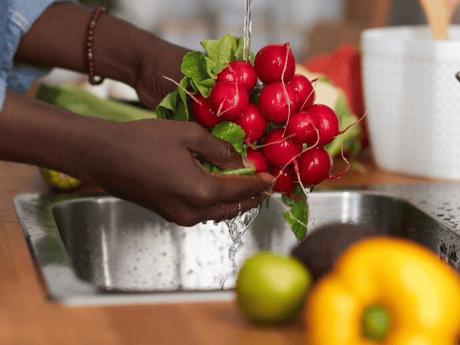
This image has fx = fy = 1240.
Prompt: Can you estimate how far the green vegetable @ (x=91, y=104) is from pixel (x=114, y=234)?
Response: roughly 0.7ft

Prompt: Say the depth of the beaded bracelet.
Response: The depth is 4.7ft.

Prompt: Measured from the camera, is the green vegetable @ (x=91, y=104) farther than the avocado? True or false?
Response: true

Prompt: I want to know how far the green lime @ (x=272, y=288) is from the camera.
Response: The camera is 3.2ft from the green lime @ (x=272, y=288).

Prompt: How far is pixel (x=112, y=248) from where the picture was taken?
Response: About 4.3ft from the camera.

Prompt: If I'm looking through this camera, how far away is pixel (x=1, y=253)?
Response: Looks like 3.8ft.

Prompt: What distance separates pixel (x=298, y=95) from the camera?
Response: Approximately 3.8ft.

